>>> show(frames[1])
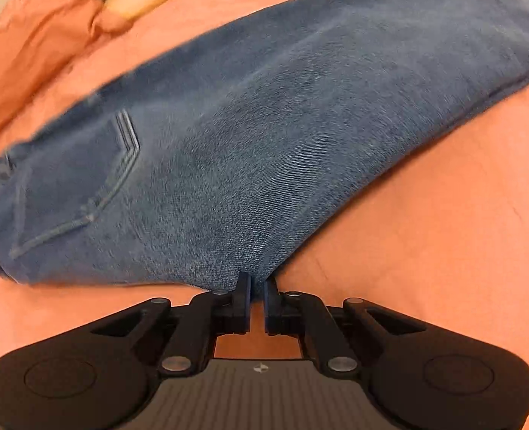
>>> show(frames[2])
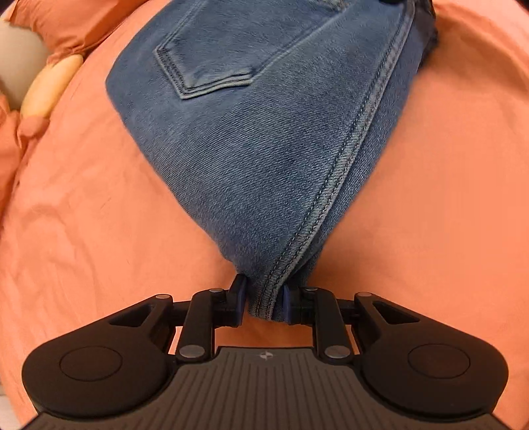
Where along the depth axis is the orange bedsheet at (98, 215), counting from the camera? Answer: 0.212m
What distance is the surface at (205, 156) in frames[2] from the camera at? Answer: 0.131m
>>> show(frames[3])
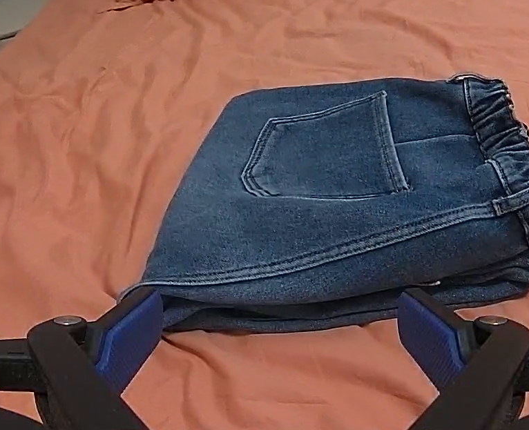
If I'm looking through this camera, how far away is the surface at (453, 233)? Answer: 0.336m
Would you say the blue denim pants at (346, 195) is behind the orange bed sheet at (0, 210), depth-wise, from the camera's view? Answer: no
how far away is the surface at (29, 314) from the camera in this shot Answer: 0.427m
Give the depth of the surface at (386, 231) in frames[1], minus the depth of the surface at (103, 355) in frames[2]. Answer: 0.112m
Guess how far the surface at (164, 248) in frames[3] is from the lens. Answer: 0.404m
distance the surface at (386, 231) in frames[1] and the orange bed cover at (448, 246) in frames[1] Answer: 0.042m
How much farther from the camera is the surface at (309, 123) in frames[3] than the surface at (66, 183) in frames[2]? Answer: 0.244m
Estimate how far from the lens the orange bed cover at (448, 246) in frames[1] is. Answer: 0.145m
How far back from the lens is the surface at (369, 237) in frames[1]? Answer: 0.162m
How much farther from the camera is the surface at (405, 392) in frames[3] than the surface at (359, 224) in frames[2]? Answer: 0.184m
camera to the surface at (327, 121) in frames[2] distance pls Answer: 0.114m
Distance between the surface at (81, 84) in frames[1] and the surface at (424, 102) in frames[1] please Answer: 0.527m
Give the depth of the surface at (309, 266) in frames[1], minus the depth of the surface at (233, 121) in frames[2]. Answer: 0.040m
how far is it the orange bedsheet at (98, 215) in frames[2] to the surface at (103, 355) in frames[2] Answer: 0.212m
